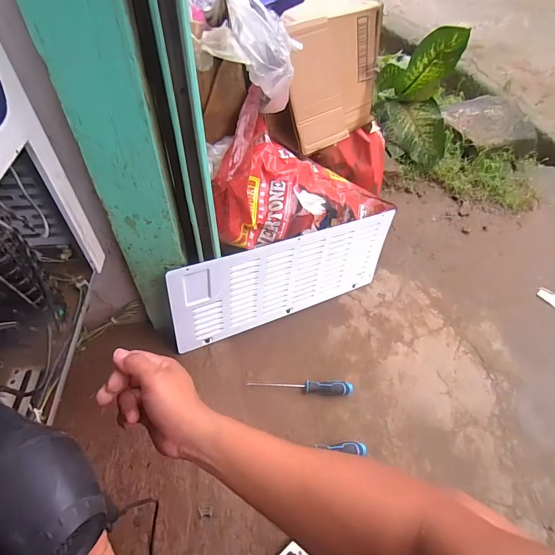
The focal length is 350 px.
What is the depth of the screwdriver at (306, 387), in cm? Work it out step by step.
Edge pixels: (247, 385), (352, 385)
Real span parallel to the image plane ≈ 25.1 cm
Apparent span = 352 - 247 = 105 px
Distance = focal length * real span / apparent span = 350 * 25.1 / 105 = 83.7 cm
